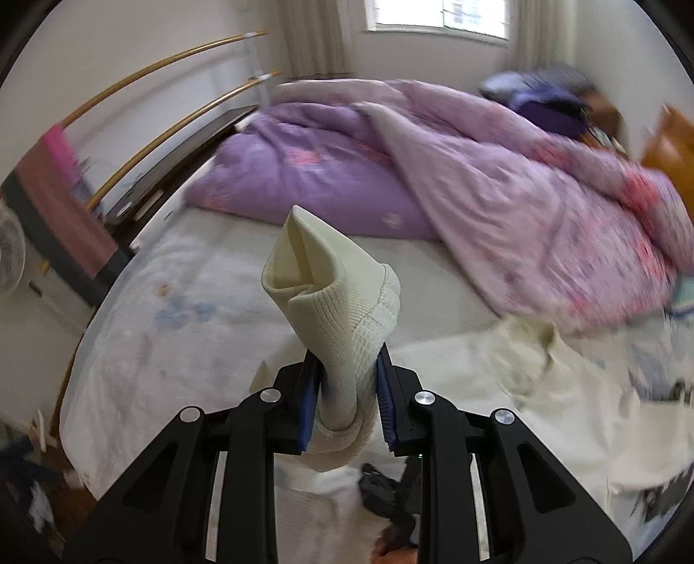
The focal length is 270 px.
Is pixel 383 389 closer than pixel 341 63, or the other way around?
pixel 383 389

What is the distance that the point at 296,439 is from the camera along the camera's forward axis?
2.54 inches

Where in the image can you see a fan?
(8, 255)

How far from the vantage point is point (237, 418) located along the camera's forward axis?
0.07 m

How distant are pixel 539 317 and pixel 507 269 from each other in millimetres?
118

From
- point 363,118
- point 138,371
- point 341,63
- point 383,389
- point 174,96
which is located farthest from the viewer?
point 341,63

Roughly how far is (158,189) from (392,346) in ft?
5.14

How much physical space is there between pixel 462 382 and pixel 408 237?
332 mm

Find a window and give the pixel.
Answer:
[437, 18]

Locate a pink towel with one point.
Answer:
(57, 182)

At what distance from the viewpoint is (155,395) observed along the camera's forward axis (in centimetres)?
40.6

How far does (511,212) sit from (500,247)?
0.266 ft

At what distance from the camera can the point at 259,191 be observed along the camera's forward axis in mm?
644

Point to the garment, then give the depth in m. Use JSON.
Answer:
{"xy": [542, 381], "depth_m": 0.350}

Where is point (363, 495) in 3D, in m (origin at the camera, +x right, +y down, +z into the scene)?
(0.021, 0.301, 0.277)

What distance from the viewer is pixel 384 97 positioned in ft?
2.81

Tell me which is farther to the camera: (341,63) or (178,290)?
(341,63)

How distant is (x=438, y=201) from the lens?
0.52 metres

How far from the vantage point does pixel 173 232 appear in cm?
69.1

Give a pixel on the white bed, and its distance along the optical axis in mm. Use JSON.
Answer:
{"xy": [182, 338], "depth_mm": 483}

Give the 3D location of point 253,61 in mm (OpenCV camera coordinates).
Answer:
(-867, -1975, 1684)

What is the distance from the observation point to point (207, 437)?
6.1 centimetres
